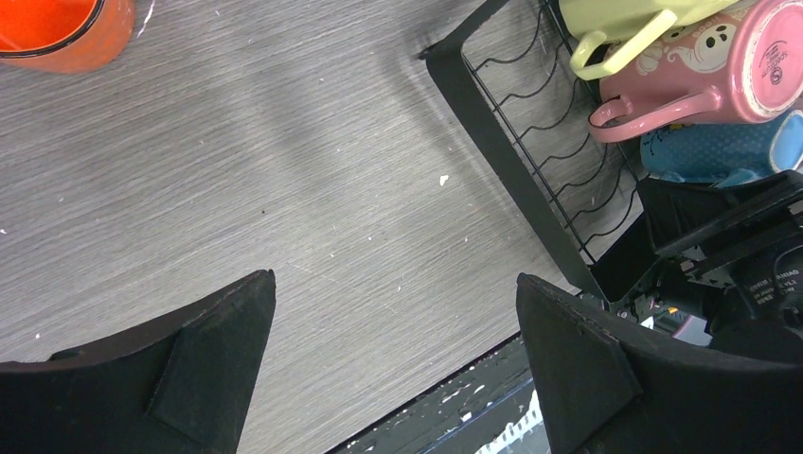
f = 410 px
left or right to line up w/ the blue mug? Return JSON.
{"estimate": "right"}
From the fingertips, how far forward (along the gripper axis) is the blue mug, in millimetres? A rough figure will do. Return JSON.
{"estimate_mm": 183}
